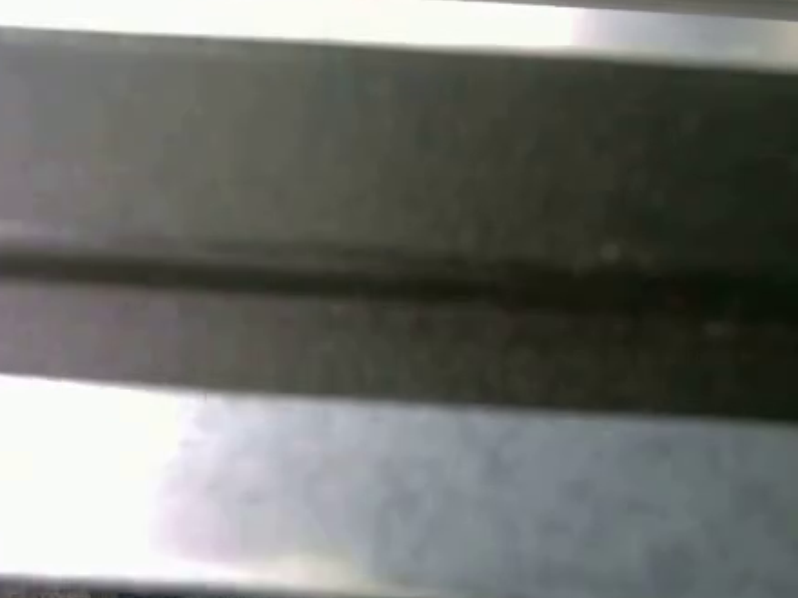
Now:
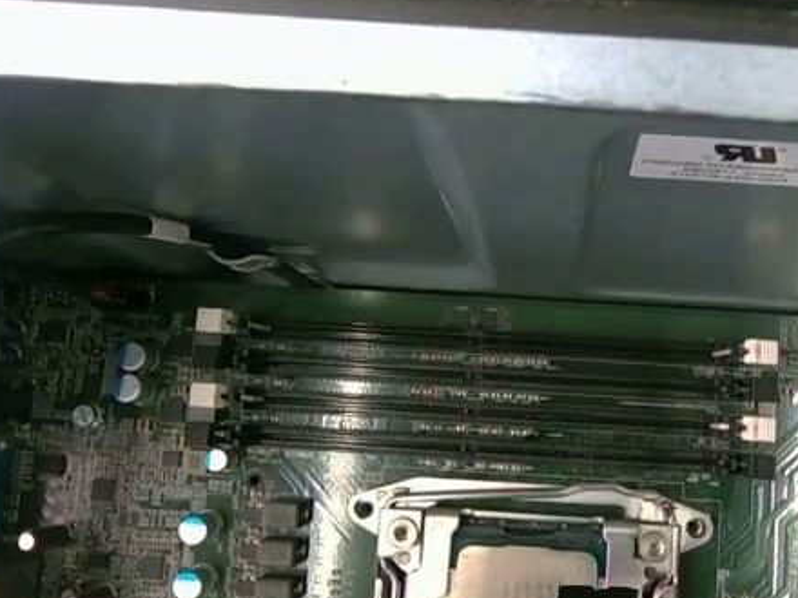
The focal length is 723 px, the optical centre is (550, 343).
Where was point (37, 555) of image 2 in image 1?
out of view
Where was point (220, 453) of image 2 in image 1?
out of view
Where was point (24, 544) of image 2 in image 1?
out of view
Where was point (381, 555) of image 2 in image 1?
out of view
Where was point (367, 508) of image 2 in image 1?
out of view
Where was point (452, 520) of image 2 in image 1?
out of view
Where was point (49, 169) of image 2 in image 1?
out of view
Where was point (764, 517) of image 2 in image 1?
out of view
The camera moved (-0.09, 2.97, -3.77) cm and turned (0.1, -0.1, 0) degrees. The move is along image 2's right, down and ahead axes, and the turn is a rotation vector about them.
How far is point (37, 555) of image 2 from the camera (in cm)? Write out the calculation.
In image 1: out of view, so can't triangulate
Depth by eye ≈ 19.9 cm
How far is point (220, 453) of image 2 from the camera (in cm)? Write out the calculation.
In image 1: out of view, so can't triangulate
Depth by eye ≈ 19.6 cm
